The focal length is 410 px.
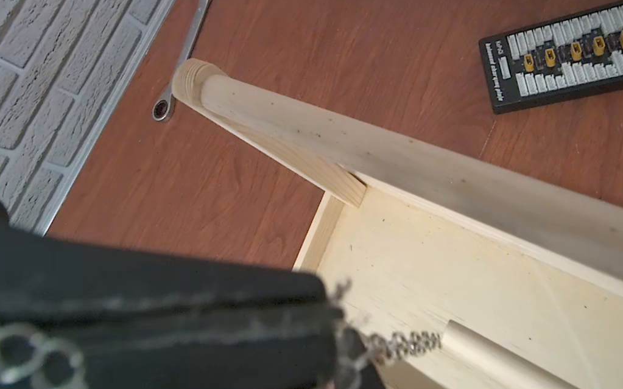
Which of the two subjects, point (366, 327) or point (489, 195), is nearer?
point (489, 195)

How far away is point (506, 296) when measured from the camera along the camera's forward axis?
0.34 m

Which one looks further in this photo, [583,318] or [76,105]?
[76,105]

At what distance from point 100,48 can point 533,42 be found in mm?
603

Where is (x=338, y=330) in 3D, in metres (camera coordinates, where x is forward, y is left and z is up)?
(0.069, -0.004, -0.019)

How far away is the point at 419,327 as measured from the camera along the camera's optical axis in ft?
1.19

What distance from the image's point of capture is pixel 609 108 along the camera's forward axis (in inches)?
13.18

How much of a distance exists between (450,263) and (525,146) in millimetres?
113

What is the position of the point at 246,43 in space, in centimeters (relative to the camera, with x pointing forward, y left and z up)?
(51.5, 8.7, 18.7)

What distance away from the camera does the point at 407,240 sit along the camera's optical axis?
0.38m

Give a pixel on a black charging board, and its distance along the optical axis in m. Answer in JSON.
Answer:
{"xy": [589, 53], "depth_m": 0.334}

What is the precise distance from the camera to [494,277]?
34.6cm

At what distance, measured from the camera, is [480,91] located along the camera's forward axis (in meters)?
0.38

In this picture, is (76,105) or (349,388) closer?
(349,388)

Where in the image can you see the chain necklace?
(406, 344)

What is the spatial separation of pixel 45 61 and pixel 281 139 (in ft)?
1.85

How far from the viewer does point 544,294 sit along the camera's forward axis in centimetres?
33.0

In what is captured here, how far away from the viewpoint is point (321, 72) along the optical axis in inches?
18.01

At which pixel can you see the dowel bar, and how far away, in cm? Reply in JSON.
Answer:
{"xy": [522, 197], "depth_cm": 12.5}

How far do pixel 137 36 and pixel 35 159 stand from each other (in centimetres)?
24.0
